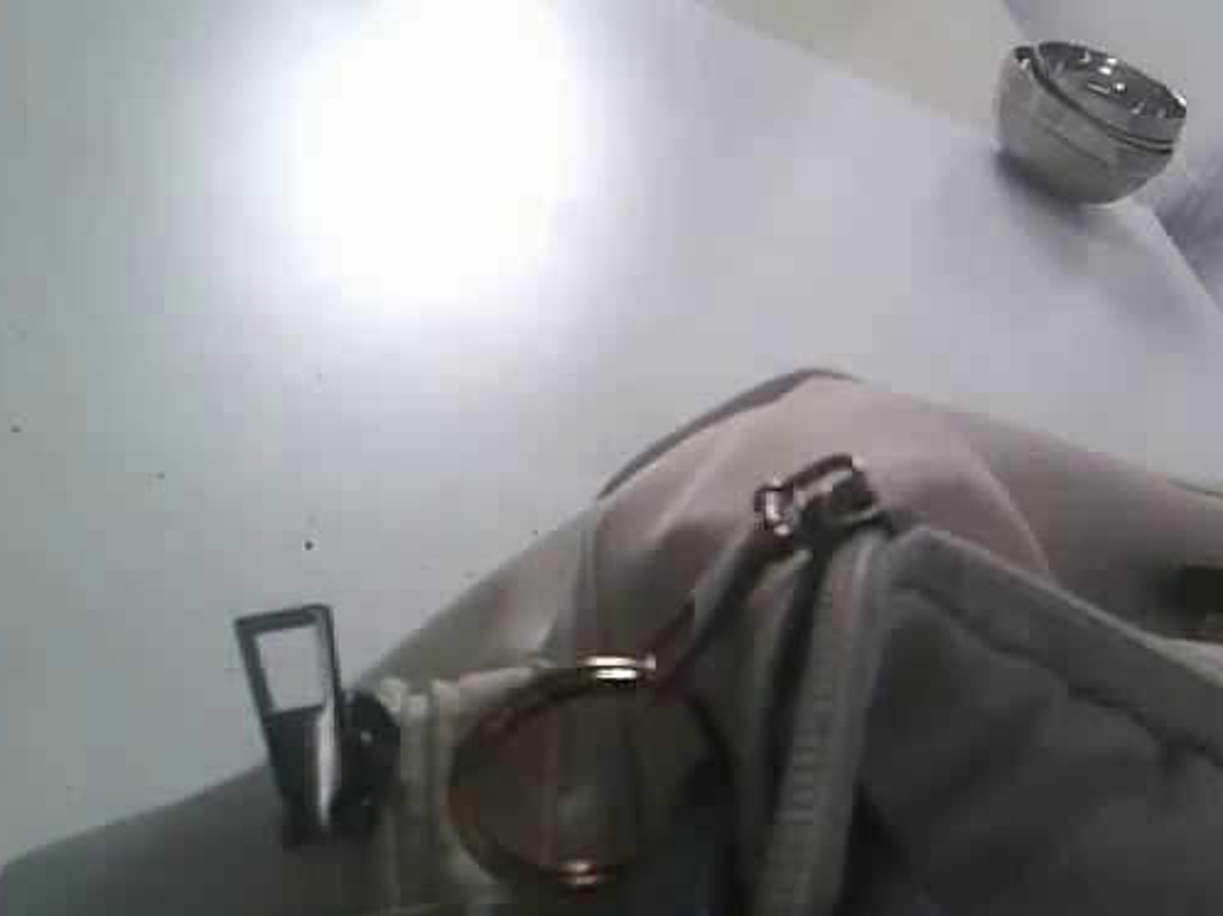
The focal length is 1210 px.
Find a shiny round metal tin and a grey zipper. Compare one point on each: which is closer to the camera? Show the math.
Shiny round metal tin: at (1089, 119), depth ≈ 93.9 cm
Grey zipper: at (801, 814), depth ≈ 10.2 cm
Depths: 10.2 < 93.9
Answer: grey zipper
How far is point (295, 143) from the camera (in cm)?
52.8
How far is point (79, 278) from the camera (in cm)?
40.5
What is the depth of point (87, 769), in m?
0.284
